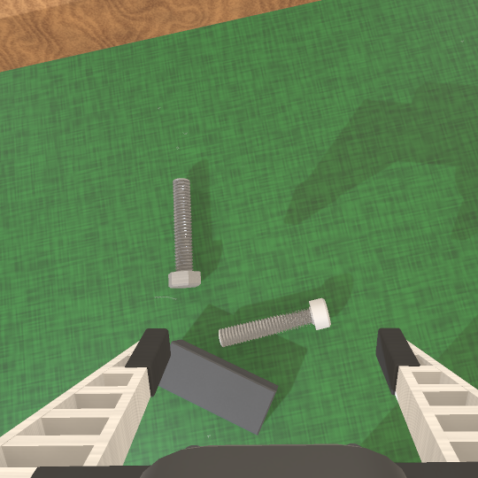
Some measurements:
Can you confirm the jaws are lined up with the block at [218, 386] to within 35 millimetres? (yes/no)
No
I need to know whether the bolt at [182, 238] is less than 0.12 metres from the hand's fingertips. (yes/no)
Yes
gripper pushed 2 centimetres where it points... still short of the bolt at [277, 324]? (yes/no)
Yes
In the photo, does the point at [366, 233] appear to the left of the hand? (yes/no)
No
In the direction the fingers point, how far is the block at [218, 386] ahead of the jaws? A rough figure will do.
0.02 metres
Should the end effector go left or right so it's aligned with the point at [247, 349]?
Left
